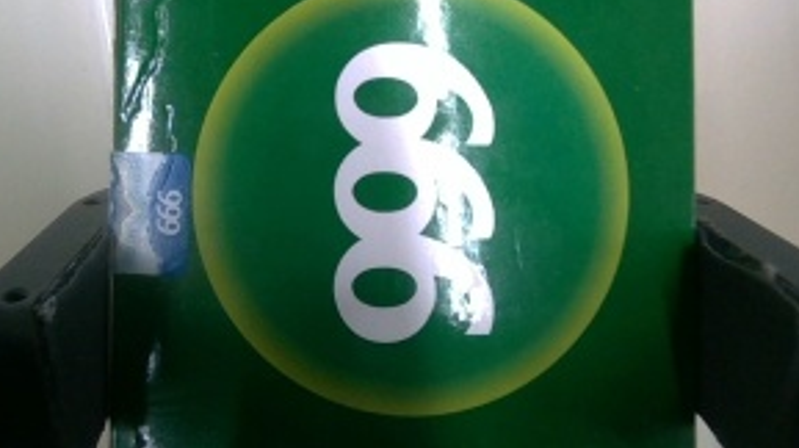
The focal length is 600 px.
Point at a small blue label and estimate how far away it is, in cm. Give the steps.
Pixel: (150, 175)
Endpoints: (150, 153), (150, 272)
Apparent size = 272 - 153 = 119 px
True size: about 1.5 cm
Depth = focal length * true size / apparent size = 600 * 1.5 / 119 = 7.6 cm
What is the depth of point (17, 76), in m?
0.17
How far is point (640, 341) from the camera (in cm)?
7.9
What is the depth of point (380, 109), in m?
0.08
